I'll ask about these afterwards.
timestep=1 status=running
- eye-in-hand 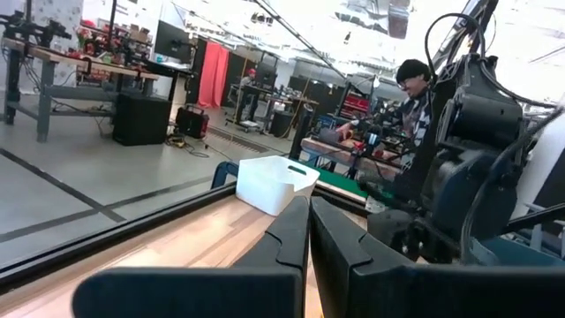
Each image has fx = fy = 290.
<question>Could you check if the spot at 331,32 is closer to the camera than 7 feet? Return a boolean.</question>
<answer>false</answer>
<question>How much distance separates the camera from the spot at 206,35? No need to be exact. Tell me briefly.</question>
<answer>Somewhere near 17 feet.</answer>
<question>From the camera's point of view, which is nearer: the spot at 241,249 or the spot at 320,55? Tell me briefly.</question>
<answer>The nearer one is the spot at 241,249.</answer>
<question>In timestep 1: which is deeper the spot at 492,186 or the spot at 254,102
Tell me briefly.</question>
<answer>It would be the spot at 254,102.</answer>
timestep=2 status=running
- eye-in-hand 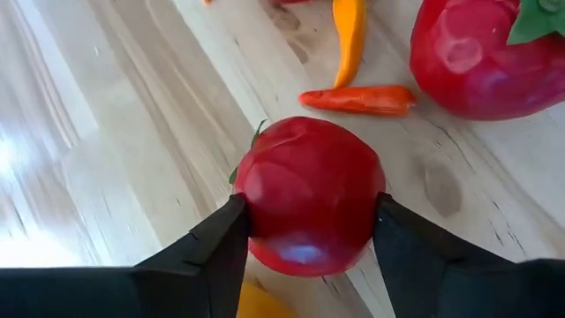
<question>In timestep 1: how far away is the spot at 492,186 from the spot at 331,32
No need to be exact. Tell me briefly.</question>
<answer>Just about 17 feet.</answer>
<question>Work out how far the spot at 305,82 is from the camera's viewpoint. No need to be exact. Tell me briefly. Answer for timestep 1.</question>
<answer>Looks like 17 feet.</answer>
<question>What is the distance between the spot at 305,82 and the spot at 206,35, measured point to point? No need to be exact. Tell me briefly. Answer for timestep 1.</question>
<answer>They're about 6 feet apart.</answer>
